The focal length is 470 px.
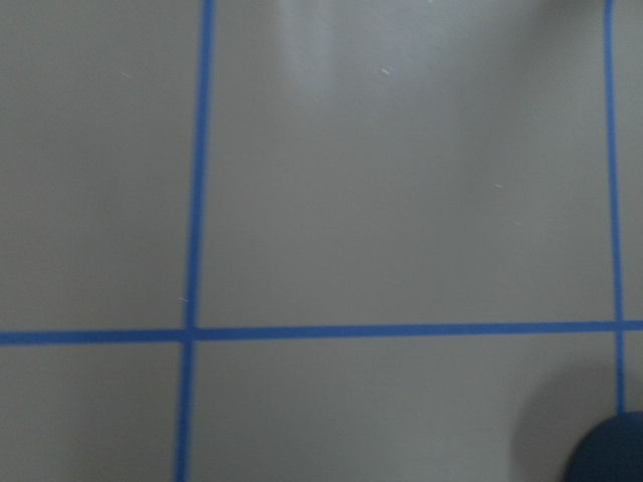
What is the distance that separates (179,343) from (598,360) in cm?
38.5

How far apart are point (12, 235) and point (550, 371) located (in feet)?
1.515

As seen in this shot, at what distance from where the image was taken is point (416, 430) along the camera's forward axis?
39.7cm

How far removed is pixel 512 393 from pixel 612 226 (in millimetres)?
193

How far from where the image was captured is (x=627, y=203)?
0.464m

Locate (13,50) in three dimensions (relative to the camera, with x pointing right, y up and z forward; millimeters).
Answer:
(-228, 143, 343)

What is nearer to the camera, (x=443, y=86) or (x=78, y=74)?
(x=78, y=74)

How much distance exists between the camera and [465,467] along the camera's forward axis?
15.97 inches

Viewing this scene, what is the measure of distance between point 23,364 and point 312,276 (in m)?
0.220

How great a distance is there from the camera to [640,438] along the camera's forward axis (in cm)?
39.2

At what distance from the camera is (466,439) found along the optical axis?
40.8 centimetres

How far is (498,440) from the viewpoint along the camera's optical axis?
1.361ft

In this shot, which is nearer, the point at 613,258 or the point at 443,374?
the point at 443,374

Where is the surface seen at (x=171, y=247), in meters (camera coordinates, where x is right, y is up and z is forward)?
(-0.116, -0.004, 0.360)

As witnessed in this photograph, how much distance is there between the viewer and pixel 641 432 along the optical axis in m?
0.400

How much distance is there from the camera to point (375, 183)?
403 millimetres

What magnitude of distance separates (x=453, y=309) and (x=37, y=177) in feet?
1.147

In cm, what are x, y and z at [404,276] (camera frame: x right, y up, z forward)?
(7.2, -2.9, 40.3)

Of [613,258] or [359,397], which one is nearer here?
[359,397]

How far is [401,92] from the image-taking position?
41.4 centimetres

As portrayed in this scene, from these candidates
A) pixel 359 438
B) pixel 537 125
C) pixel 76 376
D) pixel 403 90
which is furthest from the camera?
pixel 537 125

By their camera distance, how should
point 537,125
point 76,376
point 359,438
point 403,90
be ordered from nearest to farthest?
point 76,376 < point 359,438 < point 403,90 < point 537,125

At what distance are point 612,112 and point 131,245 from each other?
1.540 ft
